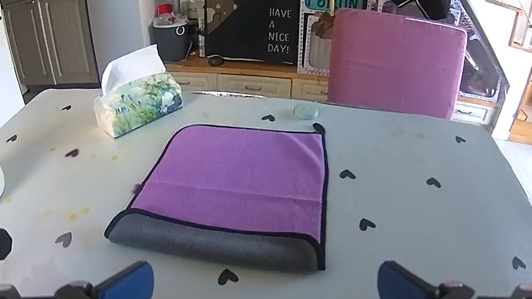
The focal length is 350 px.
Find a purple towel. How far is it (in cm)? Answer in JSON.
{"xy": [225, 193], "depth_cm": 54.1}
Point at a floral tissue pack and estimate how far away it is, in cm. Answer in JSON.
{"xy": [146, 99], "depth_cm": 67.3}
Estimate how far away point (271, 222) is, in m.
0.496
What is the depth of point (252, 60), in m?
2.206
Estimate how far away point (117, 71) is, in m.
0.650
